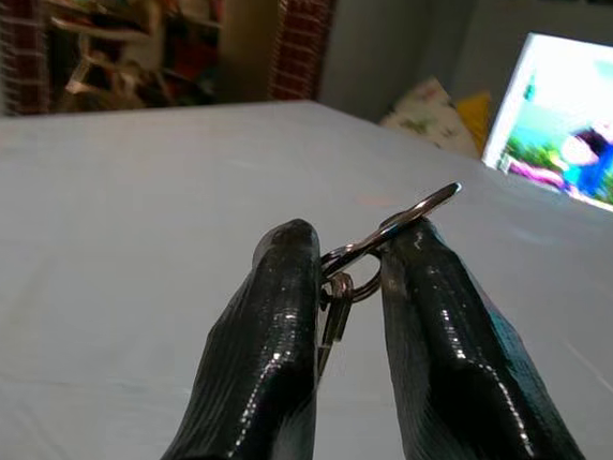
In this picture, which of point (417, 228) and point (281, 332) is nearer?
point (281, 332)

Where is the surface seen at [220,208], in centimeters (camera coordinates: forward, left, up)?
(38.2, 7.6, 1.9)

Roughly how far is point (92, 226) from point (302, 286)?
0.28 meters

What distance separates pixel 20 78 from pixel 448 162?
2.929 ft

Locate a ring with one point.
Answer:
(371, 255)

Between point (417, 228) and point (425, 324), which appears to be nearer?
point (425, 324)

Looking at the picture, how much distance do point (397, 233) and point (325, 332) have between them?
0.090 feet

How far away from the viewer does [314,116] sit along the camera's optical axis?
0.85m

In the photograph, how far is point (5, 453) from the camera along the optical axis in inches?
6.23

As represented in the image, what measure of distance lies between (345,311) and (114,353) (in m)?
0.16

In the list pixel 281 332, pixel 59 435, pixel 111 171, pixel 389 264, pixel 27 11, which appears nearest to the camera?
pixel 281 332

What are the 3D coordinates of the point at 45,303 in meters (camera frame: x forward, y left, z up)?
(0.231, 0.138, -0.039)

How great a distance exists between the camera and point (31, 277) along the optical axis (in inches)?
9.76

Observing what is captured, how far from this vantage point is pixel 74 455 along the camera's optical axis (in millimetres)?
162

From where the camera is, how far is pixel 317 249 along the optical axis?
0.287 ft

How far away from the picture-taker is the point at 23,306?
226mm

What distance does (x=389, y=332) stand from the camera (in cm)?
8.4

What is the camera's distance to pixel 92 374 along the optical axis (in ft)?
0.64
